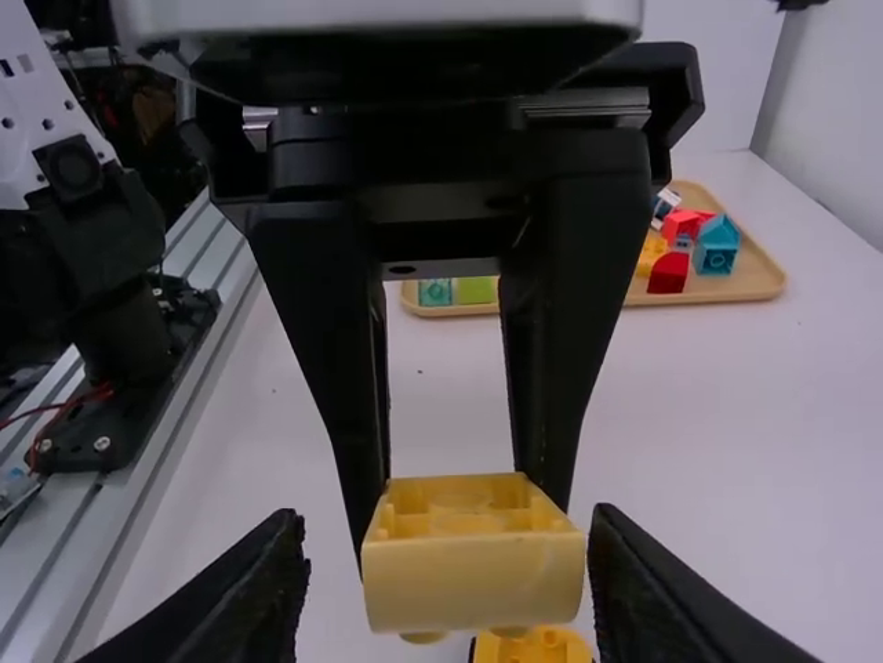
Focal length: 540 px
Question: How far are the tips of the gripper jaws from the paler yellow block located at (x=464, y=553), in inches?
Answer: 0.8 in.

